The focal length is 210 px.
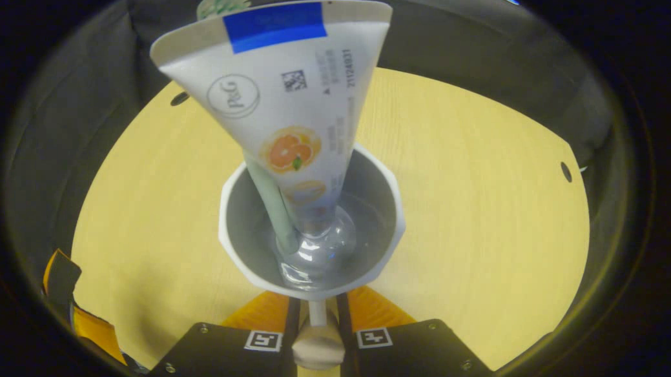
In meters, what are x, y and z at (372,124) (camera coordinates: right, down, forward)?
(0.044, -0.083, 0.226)

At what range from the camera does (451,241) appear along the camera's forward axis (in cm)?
16.5

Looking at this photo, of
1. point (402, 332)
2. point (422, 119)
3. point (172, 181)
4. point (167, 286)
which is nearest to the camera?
point (402, 332)

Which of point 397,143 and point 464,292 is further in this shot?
point 397,143

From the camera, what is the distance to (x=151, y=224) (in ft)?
0.522

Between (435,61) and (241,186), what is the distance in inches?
17.30

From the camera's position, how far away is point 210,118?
0.230 metres

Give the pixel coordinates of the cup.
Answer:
(376, 211)

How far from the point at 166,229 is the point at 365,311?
0.204 metres

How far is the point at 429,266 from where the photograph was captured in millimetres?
155

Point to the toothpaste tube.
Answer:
[289, 102]

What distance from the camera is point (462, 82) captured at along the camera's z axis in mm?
321

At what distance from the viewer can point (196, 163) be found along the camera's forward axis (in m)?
0.196

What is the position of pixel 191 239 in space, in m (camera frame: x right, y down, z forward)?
(-0.136, 0.055, 0.157)

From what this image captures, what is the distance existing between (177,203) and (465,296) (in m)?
0.308

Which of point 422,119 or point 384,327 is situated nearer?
point 384,327

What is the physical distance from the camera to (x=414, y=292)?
0.145 meters

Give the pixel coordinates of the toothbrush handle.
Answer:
(270, 204)

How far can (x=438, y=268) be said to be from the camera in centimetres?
15.4

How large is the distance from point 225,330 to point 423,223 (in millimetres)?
173
